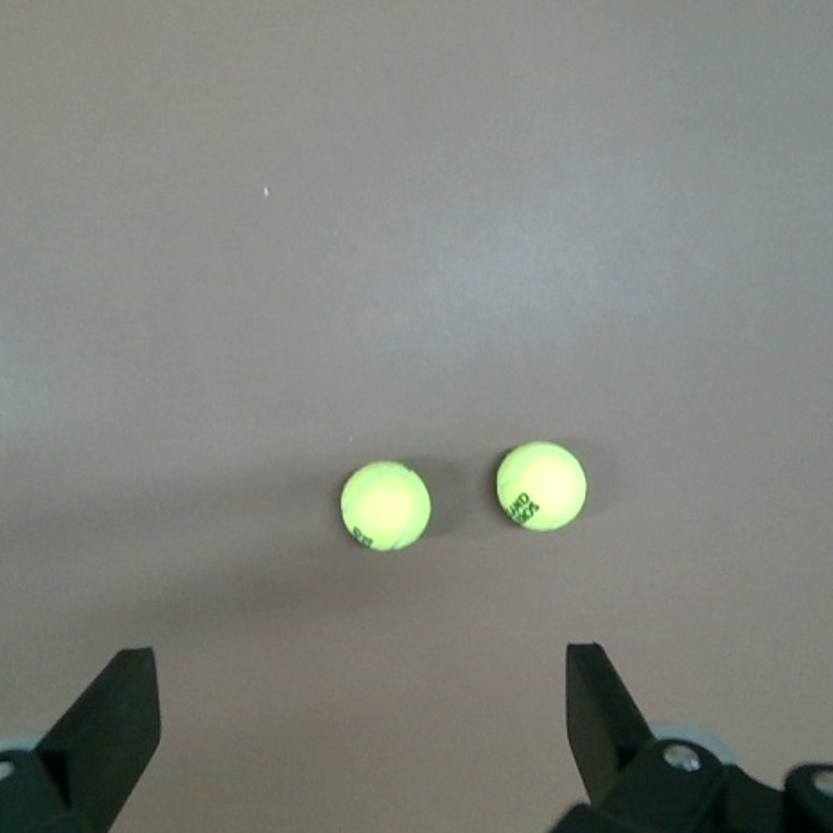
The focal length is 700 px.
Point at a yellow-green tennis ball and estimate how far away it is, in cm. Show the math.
Pixel: (541, 483)
Edges: (498, 486), (586, 486)
Size in the image = 586 − 498 = 88 px
True size ≈ 6.5 cm
Depth = focal length × true size / size in the image = 700 × 6.5 / 88 = 51.7 cm
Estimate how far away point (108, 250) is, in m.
0.559
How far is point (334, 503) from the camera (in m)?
0.571
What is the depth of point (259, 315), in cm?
56.1
